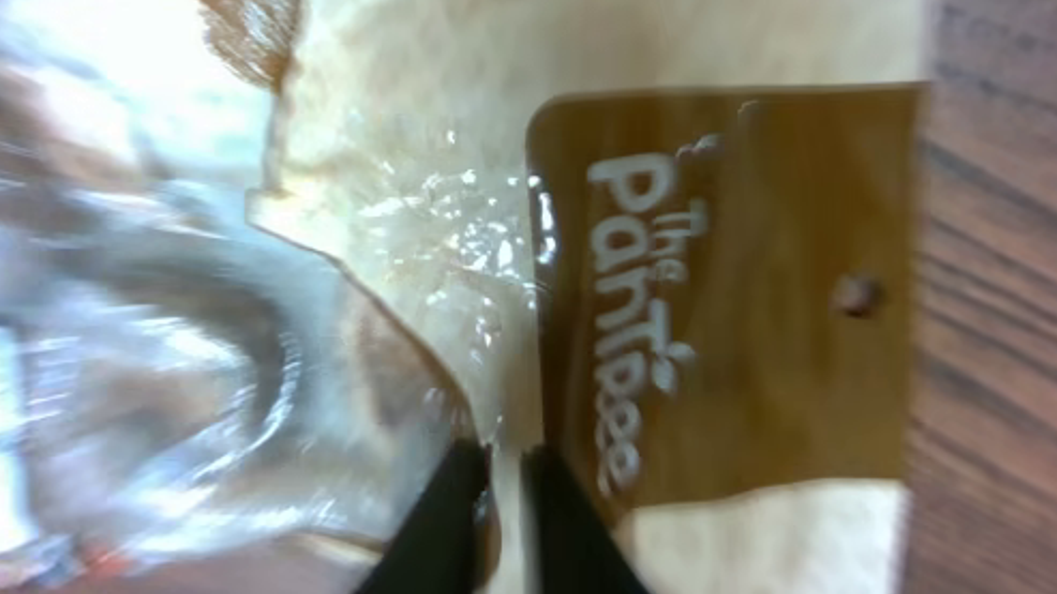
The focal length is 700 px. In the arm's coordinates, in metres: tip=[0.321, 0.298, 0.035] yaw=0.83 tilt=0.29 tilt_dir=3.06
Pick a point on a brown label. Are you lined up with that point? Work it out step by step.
Brown label: at (725, 206)
Where the gripper would land: (545, 378)
Gap right in the image ≈ 0.030 m
Gap up in the image ≈ 0.032 m
Image right, in the arm's axes = (cos(yaw), sin(yaw)) = (cos(0.83), sin(0.83)) = (0.675, 0.738)
Image up, in the arm's axes = (-sin(yaw), cos(yaw)) = (-0.738, 0.675)
Move = gap right × image right + gap up × image up = 0.030 × (0.675, 0.738) + 0.032 × (-0.738, 0.675) = (-0.003, 0.044) m
Target = tip + move = (0.321, 0.298) + (-0.003, 0.044) = (0.318, 0.342) m
Length of the move = √((-0.003)² + 0.044²) = 0.044 m
Lined up (within 0.02 m)? 0.044 ≥ 0.02, so no
